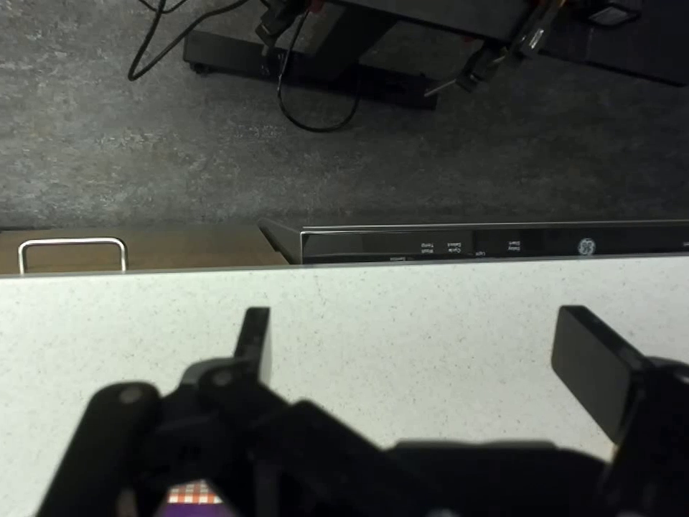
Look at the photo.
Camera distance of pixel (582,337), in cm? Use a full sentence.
In camera coordinates, pixel (582,337) has a depth of 14.8 cm.
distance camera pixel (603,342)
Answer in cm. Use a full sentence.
The depth of pixel (603,342) is 13.8 cm.
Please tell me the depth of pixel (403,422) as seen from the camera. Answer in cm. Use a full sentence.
The picture puts pixel (403,422) at a depth of 51.5 cm.
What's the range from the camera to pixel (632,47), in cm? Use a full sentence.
The camera sees pixel (632,47) at a depth of 56.4 cm.
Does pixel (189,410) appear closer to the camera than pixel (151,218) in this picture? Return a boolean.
true
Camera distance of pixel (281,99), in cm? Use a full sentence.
The distance from the camera to pixel (281,99) comes out to 129.3 cm.
